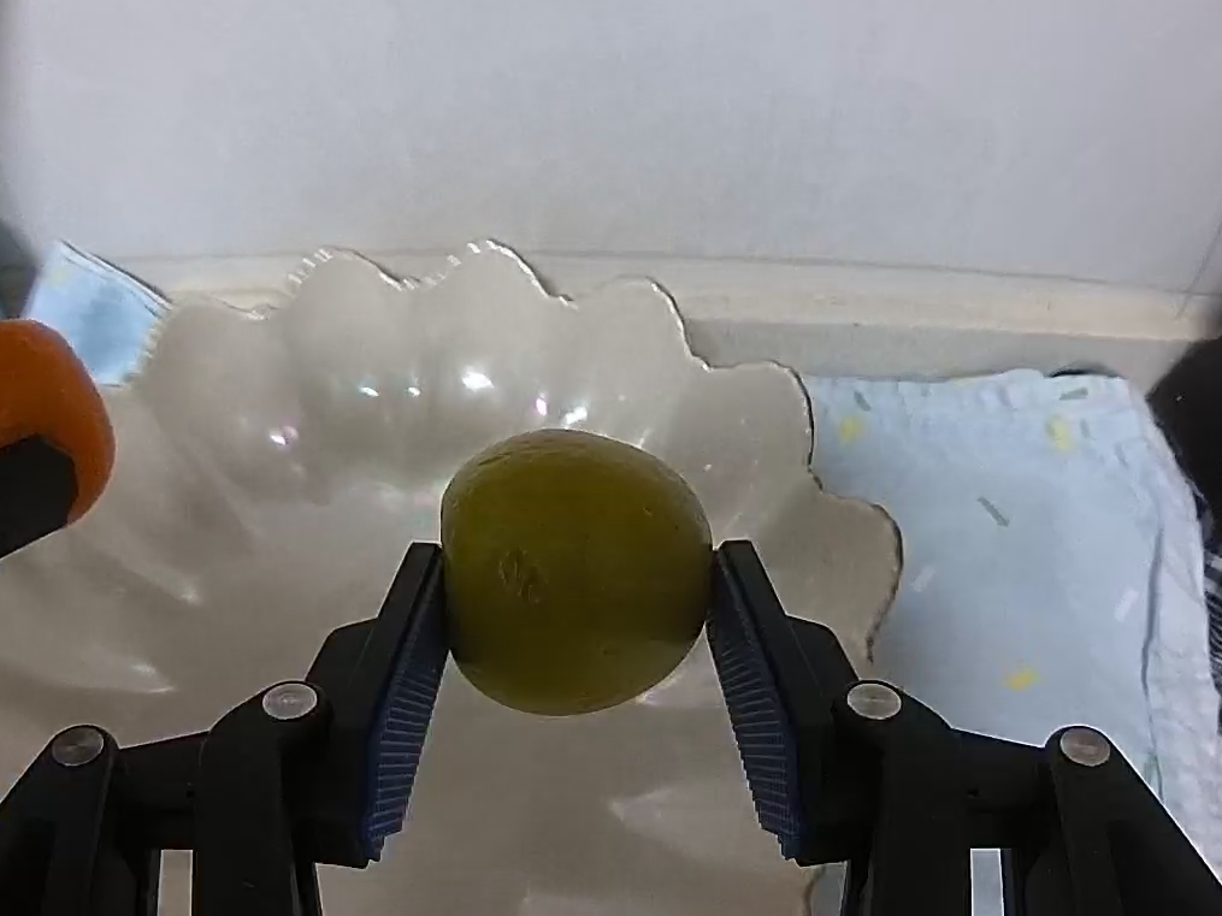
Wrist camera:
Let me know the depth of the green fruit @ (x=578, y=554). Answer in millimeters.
about 103 mm

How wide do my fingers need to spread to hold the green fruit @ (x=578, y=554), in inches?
about 1.6 in

